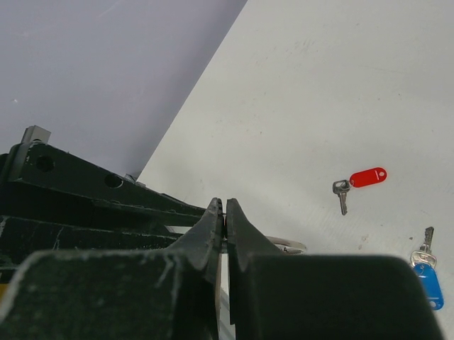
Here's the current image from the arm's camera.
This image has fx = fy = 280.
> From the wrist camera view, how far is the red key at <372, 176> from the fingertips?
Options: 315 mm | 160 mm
315 mm
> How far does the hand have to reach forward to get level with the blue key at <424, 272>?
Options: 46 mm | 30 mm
30 mm
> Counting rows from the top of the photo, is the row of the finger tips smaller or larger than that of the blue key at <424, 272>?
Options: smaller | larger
smaller
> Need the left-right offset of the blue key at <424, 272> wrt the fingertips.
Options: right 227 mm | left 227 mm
right 227 mm
